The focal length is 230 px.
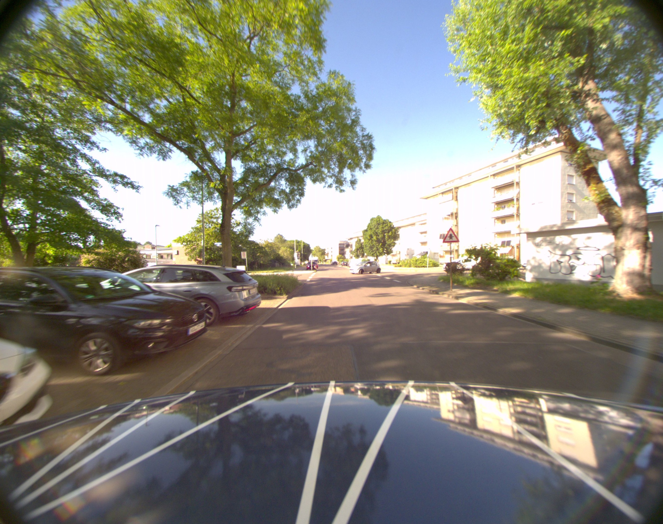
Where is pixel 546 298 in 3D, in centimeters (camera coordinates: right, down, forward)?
(730, 116, 794)

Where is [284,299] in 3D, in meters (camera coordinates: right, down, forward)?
(-2.13, 1.55, 10.22)

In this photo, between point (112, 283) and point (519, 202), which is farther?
point (519, 202)

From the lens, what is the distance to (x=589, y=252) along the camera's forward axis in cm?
934

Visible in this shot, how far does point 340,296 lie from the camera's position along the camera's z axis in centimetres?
1083

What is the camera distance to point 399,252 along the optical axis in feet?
242

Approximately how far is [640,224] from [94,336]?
12.7 m

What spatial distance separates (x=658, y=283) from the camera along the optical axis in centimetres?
772

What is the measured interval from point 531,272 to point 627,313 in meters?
6.36

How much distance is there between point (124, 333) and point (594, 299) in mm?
11758

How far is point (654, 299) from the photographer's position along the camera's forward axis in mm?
6701

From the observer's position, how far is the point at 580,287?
8.94m

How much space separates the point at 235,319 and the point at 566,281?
13258 millimetres

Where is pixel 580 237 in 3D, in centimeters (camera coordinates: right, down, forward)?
(1020, -113, 958)

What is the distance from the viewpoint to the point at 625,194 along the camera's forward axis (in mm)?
6749

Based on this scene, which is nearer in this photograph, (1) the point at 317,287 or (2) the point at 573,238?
(2) the point at 573,238

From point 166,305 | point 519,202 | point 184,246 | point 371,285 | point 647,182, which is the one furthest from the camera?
point 519,202

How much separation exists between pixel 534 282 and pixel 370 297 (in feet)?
26.4

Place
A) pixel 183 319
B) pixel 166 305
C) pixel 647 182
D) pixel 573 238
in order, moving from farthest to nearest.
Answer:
pixel 573 238 > pixel 647 182 > pixel 166 305 > pixel 183 319

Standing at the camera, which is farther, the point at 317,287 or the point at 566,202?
the point at 566,202

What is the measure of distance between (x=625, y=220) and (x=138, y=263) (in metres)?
28.1

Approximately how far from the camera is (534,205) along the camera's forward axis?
125 ft

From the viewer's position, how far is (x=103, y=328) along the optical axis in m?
3.20
